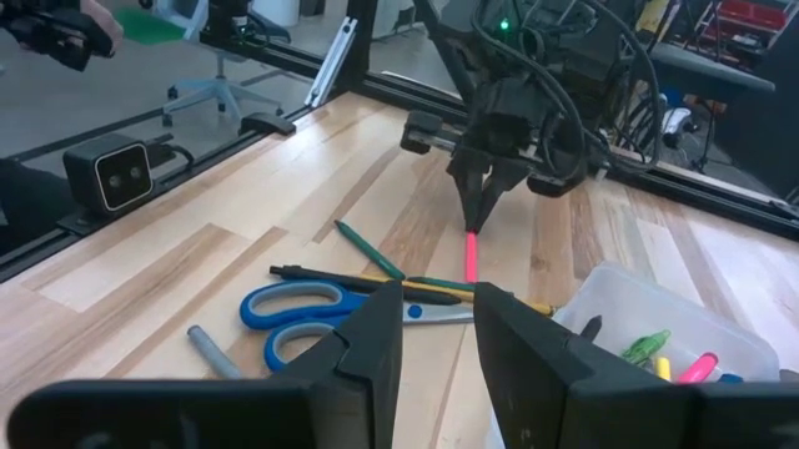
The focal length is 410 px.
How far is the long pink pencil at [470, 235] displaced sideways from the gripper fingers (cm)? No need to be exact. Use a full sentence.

Relative to the jaws, the side-to-side position of the long pink pencil at [470, 235] is 6 centimetres right.

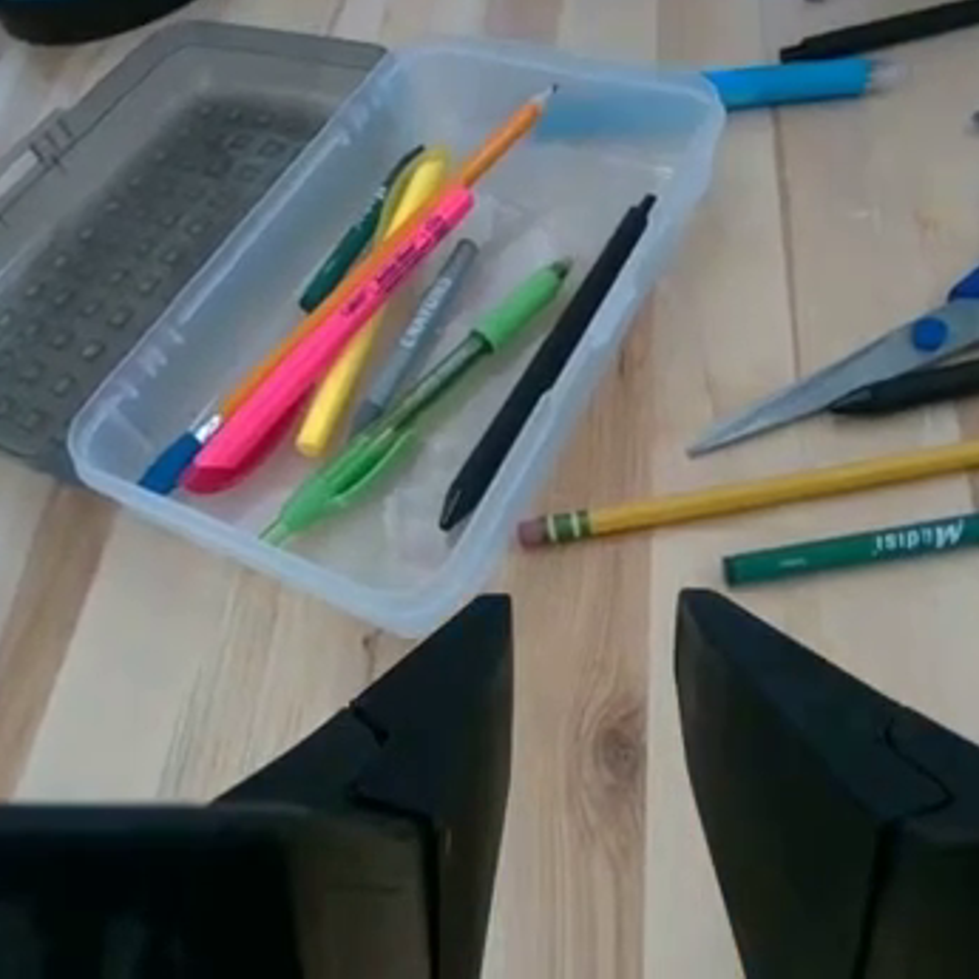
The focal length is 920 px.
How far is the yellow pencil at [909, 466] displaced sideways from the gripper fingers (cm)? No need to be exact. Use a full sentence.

Relative to the jaws, the side-to-side position of the yellow pencil at [909, 466] is 10 centimetres right.

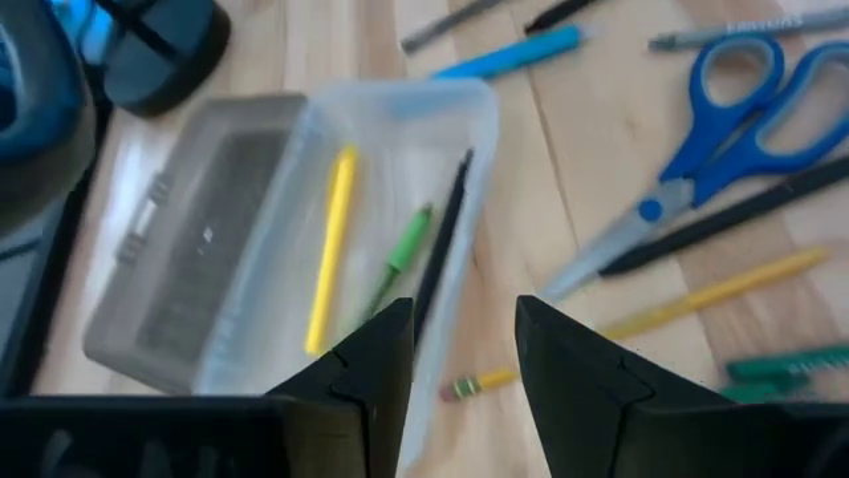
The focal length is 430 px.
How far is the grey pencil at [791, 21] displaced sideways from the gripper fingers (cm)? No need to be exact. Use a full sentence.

Relative to the jaws, the side-to-side position of the grey pencil at [791, 21] is 18 centimetres right.

